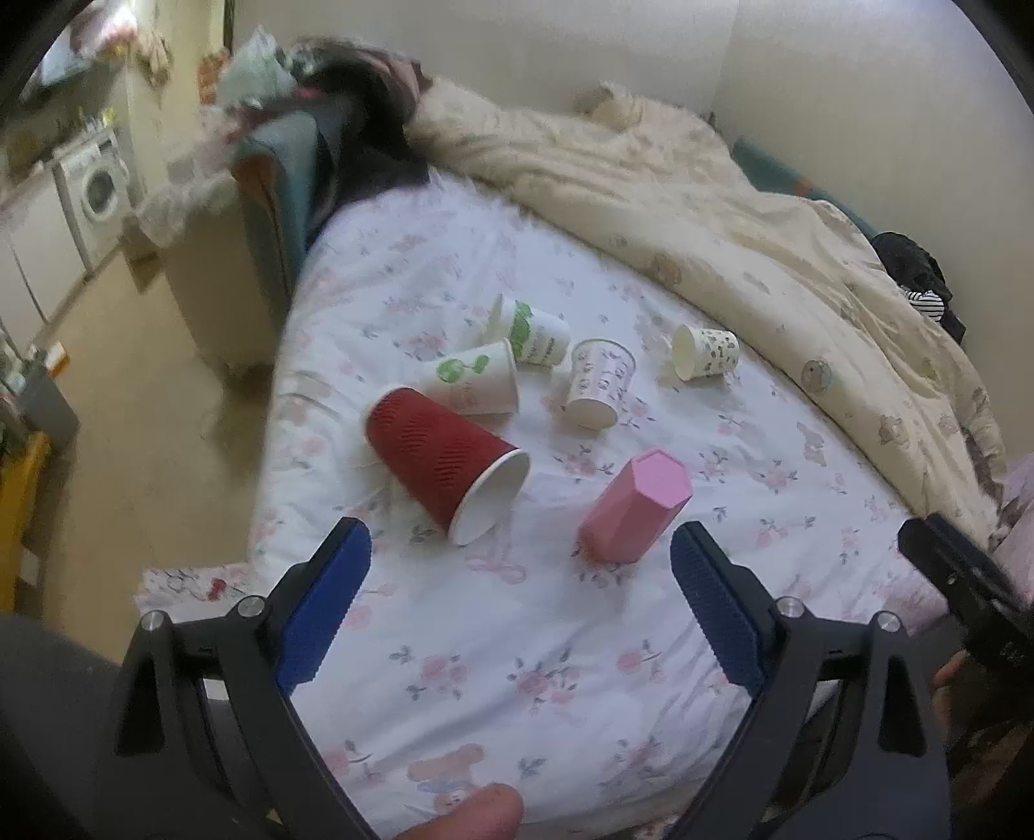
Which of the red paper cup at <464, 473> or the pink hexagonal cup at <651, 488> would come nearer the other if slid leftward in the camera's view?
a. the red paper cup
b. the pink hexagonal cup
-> b
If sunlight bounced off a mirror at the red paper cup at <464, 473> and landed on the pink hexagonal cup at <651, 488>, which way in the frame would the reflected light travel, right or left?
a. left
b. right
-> b
